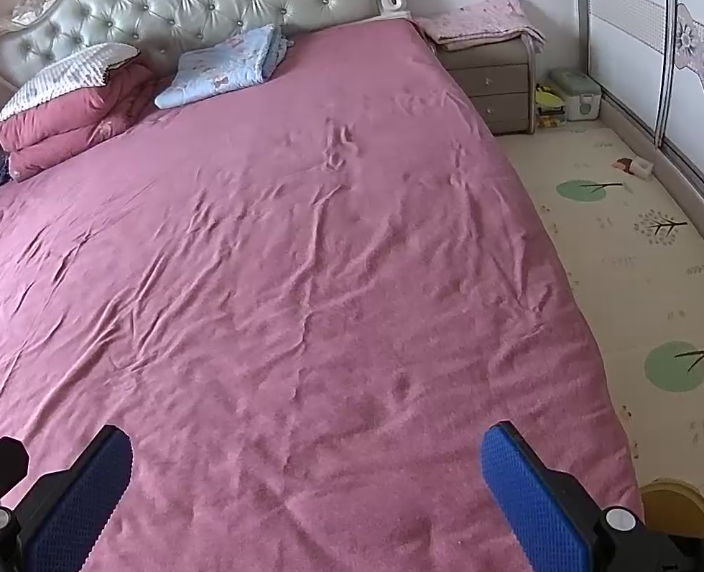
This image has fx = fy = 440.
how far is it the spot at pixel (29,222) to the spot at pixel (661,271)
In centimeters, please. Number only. 204.5
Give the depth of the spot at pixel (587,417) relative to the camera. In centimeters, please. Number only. 43.8
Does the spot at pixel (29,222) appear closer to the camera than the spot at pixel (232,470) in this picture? No.
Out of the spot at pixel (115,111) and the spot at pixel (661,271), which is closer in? spot at pixel (661,271)
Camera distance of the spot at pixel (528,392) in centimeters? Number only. 47.3
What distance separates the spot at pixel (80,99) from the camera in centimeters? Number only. 126.5
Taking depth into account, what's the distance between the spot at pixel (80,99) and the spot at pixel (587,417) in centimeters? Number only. 169.8
